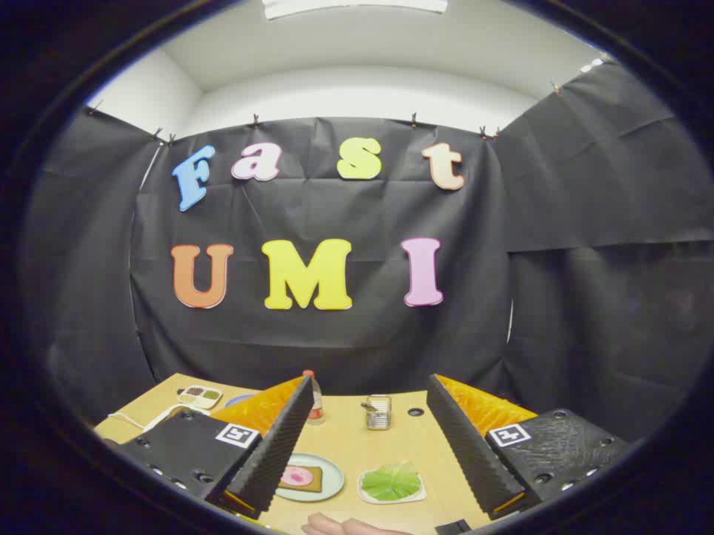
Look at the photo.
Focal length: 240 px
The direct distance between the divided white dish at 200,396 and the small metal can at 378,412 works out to 63.0 cm.
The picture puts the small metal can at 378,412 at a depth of 56.4 cm.
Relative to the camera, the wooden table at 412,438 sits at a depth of 49.4 cm.
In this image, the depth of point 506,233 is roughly 92.2 cm.
